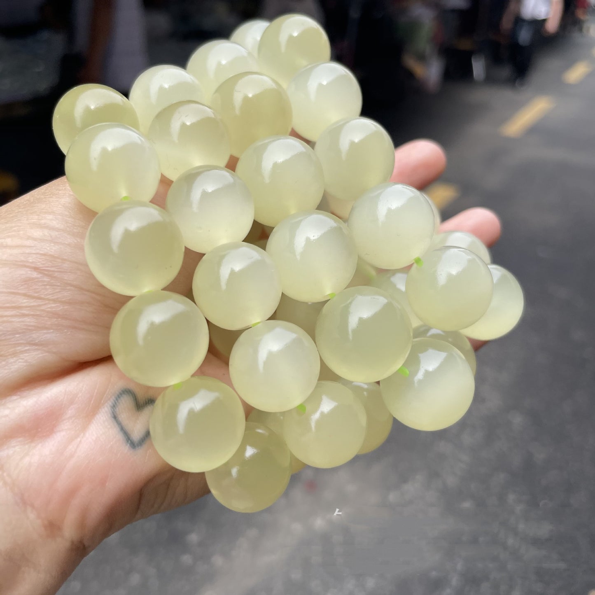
Prompt: Quick one: is the round bead at (159, 338) under 1cm wide?
Response: No.

Prompt: Tell me how far into the scene the round bead at (159, 338) sits, measured from the camera. Round it.
Response: 18cm.

